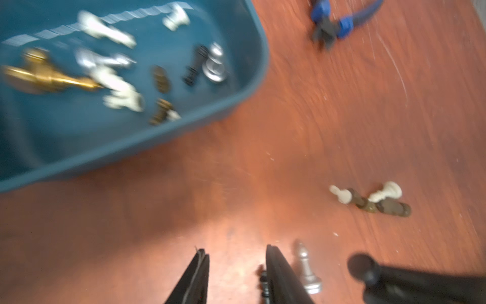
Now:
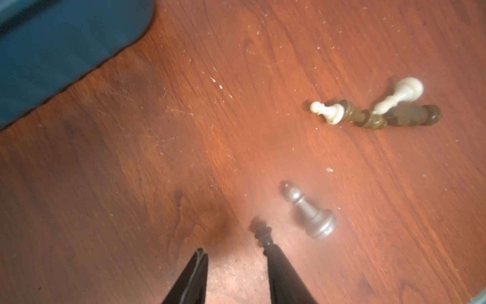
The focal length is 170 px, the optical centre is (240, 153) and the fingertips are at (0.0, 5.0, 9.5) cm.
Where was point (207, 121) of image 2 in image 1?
[259, 181]
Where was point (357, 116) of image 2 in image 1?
[359, 200]
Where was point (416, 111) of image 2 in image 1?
[396, 205]
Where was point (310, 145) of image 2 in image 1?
[325, 213]
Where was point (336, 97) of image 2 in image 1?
[346, 185]
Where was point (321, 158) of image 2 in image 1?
[331, 224]
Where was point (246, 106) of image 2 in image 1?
[286, 176]
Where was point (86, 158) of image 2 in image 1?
[170, 190]
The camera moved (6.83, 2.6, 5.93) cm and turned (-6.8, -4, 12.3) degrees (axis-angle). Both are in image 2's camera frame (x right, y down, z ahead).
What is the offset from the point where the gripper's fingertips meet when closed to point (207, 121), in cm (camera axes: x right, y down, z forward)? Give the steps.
Same point in image 1: (259, 181)
Lens distortion: small
With the camera's turn undone = (259, 181) rotated by (6.8, 4, -12.3) degrees = (274, 155)
Parallax in x = 274 - 207 = 67 px
Pixels from centre = 274 - 240 = 34 px
Depth = (focal length × move right - pixels from centre × move ahead) / parallax = (170 × 6.83 - 34 × 5.93) / 67 = (1161.1 - 201.62) / 67 = 959.48 / 67 = 14.3 cm
Right of the camera = (x - centre x) × depth / focal length = (207 - 240) × 14.3 / 170 = -2.8 cm
Down from the camera = (y - centre y) × depth / focal length = (121 - 153) × 14.3 / 170 = -2.7 cm
Offset = (right, down, depth) - fingertips = (-2.8, -2.7, 14.3) - (0.0, 5.0, 9.5) = (-2.8, -7.7, 4.8) cm
Is that point where the fingertips would close? no
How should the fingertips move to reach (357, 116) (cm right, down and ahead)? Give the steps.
Same point in image 1: (359, 200)
Lens distortion: small, but non-square pixels can throw off triangulation
Depth ≈ 14.2 cm
Right of the camera = (x - centre x) × depth / focal length = (357 - 240) × 14.2 / 170 = 9.8 cm
Down from the camera = (y - centre y) × depth / focal length = (116 - 153) × 14.2 / 170 = -3.1 cm
Offset = (right, down, depth) - fingertips = (9.8, -3.1, 14.2) - (0.0, 5.0, 9.5) = (9.8, -8.1, 4.7) cm
Is that point where the fingertips would close? no
